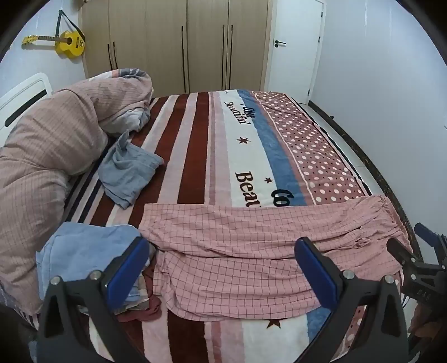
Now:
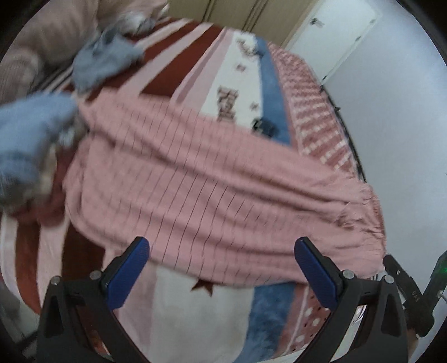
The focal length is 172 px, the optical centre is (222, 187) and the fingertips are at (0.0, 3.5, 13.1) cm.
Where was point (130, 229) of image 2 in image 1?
[218, 306]
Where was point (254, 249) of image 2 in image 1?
[300, 291]
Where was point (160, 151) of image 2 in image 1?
[220, 252]
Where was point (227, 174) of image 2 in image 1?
[268, 250]
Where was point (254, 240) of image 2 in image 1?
[298, 286]
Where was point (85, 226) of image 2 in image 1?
[186, 313]
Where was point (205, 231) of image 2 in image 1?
[266, 291]
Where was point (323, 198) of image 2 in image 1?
[340, 234]
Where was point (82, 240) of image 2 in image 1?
[185, 322]
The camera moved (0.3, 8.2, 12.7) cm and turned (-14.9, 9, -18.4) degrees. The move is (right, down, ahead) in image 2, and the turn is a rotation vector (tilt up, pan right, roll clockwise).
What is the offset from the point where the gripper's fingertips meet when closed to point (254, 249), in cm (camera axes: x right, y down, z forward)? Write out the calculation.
Match in image 1: (300, 291)
Lens distortion: too large to triangulate
Depth ≈ 22.9 cm
Right of the camera ≈ 4.6 cm
Down from the camera ≈ 8.8 cm
From the fingertips = (right, down, depth) − fingertips = (4.6, 8.8, 22.9) − (0.0, 3.5, 13.1) = (4.6, 5.3, 9.8) cm
Is that point where the fingertips would close? no
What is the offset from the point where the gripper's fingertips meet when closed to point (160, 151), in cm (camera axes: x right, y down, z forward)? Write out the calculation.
Match in image 1: (220, 252)
Lens distortion: too large to triangulate
Depth ≈ 24.0 cm
Right of the camera ≈ -9.3 cm
Down from the camera ≈ -5.4 cm
From the fingertips = (right, down, depth) − fingertips = (-9.3, -5.4, 24.0) − (0.0, 3.5, 13.1) = (-9.3, -8.9, 10.9) cm
Is that point where the fingertips would close? no
